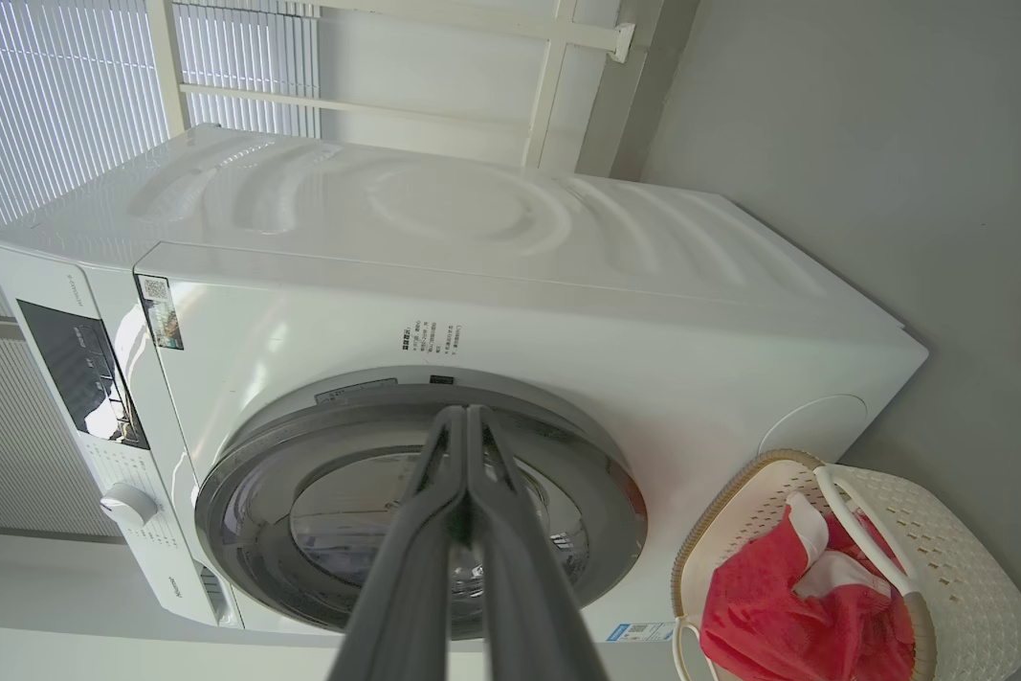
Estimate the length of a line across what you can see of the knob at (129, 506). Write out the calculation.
Real span ~ 5.7 cm
Edge pixels: (109, 489), (146, 522)
Span in pixels = sqrt((146 - 109)**2 + (522 - 489)**2) = 50 px
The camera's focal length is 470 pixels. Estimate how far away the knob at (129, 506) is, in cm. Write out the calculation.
Distance from the camera = focal length * real span / span in pixels = 470 * 5.7 / 50 = 53.6 cm
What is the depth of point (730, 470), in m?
0.490
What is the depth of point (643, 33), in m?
0.944
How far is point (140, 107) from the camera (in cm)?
113.3
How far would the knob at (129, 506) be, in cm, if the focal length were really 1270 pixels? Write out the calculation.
Distance from the camera = focal length * real span / span in pixels = 1270 * 5.7 / 50 = 144.8 cm
